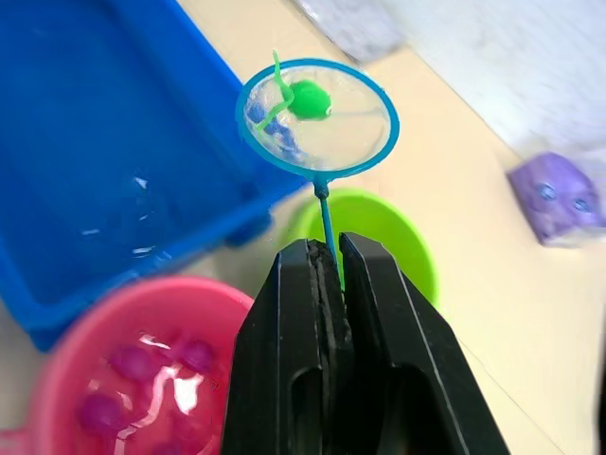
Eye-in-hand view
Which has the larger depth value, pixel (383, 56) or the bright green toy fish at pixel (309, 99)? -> pixel (383, 56)
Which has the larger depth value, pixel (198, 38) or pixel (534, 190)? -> pixel (534, 190)
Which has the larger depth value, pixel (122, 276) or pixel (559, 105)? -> pixel (559, 105)
